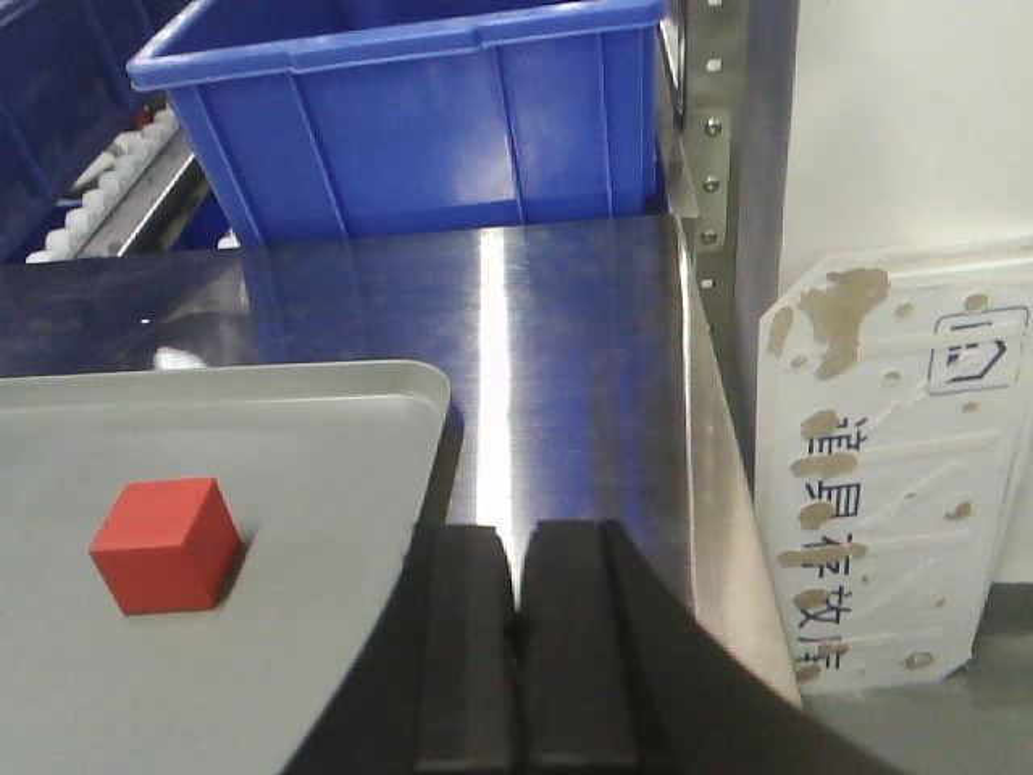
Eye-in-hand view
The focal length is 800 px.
Suppose the image is cut in two down the middle and only the left piece is saved. Is the small red matte cube at column 167, row 544 in the saved piece?
Answer:
yes
From the middle of the image, which direction, left or right, should a sideways sweep go so that it reaches the border having never met the grey metal tray at column 320, row 451?
Answer:
right
